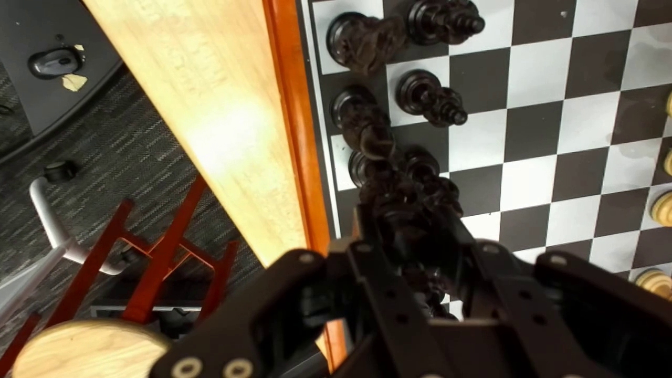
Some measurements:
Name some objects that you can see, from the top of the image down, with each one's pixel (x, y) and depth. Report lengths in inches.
1. black chess piece: [430, 22]; 8.0 in
2. black desk: [28, 27]; 36.8 in
3. black chess piece: [359, 43]; 6.6 in
4. black computer mouse: [58, 62]; 37.5 in
5. black chess piece: [418, 92]; 9.2 in
6. black chess piece: [366, 127]; 7.2 in
7. chessboard: [564, 142]; 10.8 in
8. black chess piece: [422, 168]; 10.1 in
9. white metal chair base: [15, 289]; 37.7 in
10. wooden stool: [101, 348]; 28.0 in

